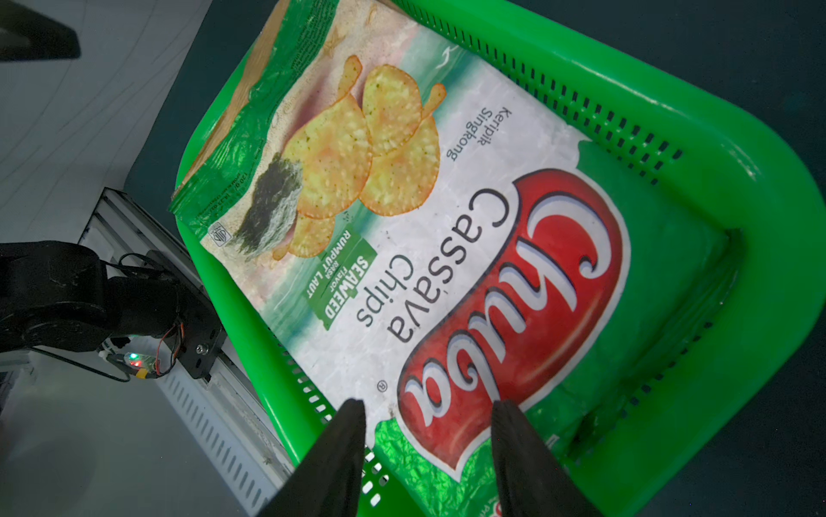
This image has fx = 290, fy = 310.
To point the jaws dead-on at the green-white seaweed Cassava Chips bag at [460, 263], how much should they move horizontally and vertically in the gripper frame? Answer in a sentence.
I'd say 0.7 inches right and 0.8 inches up.
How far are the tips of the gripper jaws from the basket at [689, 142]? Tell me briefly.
roughly 6.6 inches
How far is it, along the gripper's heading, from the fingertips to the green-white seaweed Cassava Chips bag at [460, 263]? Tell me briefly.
Estimated 2.5 inches.
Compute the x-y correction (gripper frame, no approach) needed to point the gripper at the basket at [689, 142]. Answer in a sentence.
You'd move 5.0 inches right and 2.7 inches up.
